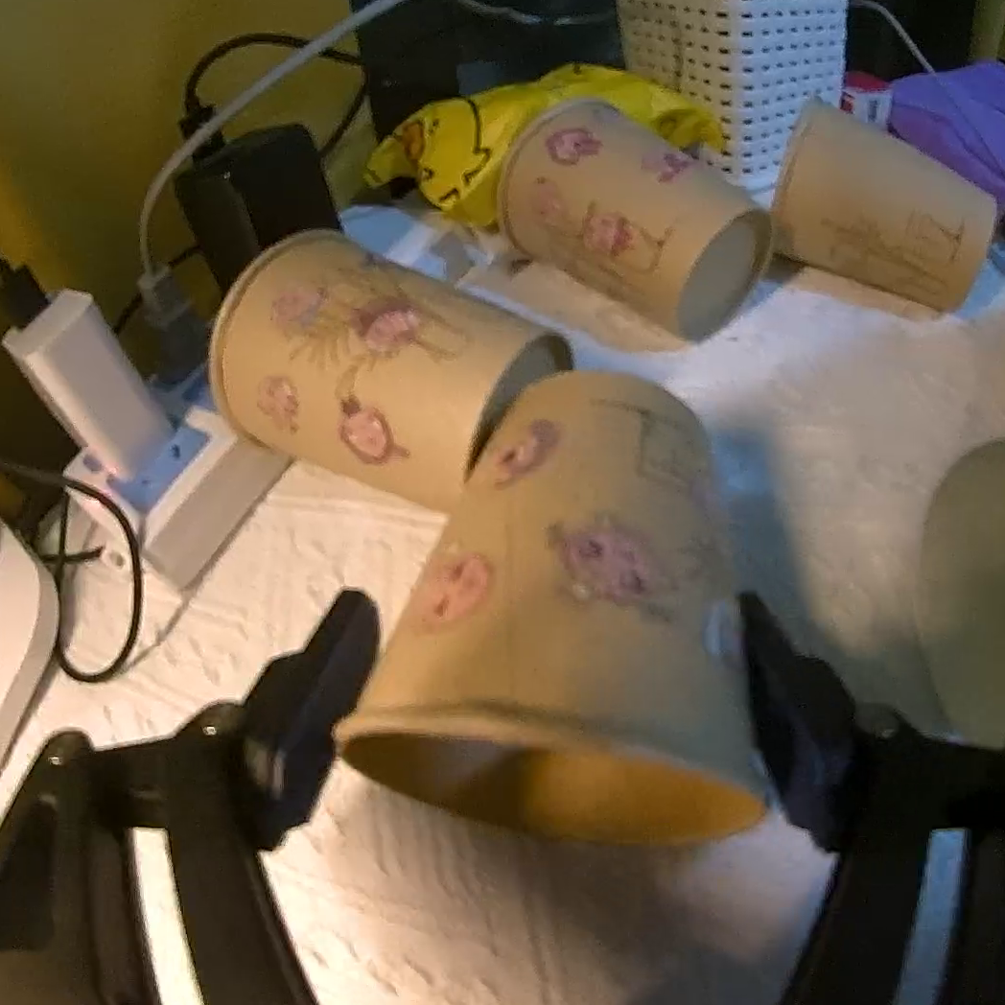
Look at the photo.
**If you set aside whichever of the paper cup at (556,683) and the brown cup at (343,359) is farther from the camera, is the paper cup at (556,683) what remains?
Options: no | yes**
yes

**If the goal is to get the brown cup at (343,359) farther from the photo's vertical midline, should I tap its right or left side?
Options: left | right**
right

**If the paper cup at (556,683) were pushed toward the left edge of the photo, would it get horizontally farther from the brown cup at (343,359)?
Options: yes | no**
no

